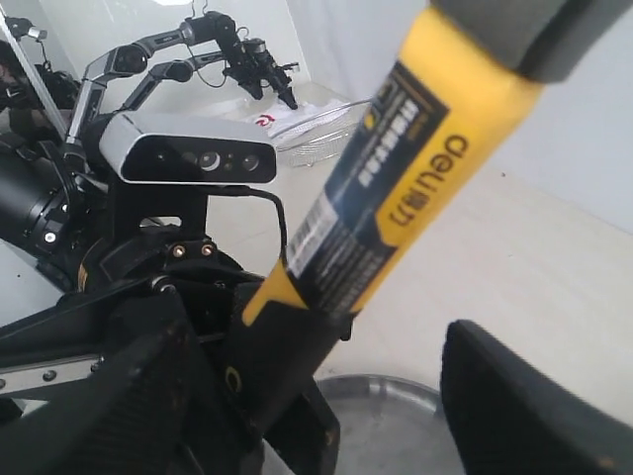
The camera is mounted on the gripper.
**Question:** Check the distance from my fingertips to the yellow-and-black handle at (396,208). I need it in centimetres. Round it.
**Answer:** Roughly 4 centimetres.

